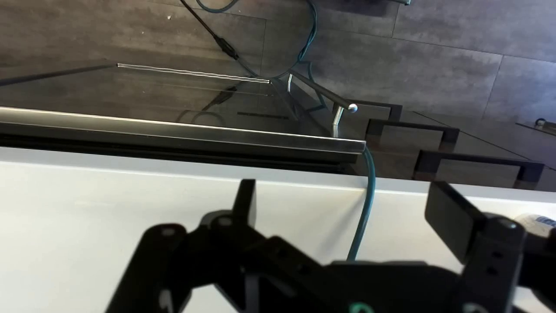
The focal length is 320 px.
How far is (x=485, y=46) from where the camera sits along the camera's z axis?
3.993 feet

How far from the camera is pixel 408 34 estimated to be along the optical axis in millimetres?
1169

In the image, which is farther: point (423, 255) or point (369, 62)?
point (369, 62)

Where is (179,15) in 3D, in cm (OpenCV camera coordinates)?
(-34.0, -48.0, 107.4)

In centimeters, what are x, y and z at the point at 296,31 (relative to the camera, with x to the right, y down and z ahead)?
(5.5, -44.2, 111.4)

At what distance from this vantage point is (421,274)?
0.298 ft

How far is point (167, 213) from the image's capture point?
35.4 centimetres

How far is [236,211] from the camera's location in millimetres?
125

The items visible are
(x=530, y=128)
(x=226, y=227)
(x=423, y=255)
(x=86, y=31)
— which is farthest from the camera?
(x=530, y=128)

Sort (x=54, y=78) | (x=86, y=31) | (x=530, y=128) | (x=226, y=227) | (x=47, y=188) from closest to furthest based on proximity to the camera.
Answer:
1. (x=226, y=227)
2. (x=47, y=188)
3. (x=54, y=78)
4. (x=86, y=31)
5. (x=530, y=128)

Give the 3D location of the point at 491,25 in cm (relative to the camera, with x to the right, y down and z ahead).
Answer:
(78.4, -49.2, 118.9)

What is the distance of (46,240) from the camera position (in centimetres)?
35.1

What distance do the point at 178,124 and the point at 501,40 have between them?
134.0 centimetres

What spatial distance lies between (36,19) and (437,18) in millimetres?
1371

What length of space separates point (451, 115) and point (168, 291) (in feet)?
4.705

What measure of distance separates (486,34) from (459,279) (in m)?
1.427

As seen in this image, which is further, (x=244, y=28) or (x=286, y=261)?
(x=244, y=28)

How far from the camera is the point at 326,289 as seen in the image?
7.4cm

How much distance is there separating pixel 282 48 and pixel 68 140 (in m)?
0.883

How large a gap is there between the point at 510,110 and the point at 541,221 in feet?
3.820

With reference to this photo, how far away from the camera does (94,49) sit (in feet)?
3.545

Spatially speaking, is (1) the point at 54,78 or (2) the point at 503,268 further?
(1) the point at 54,78

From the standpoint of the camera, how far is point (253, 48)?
1122mm
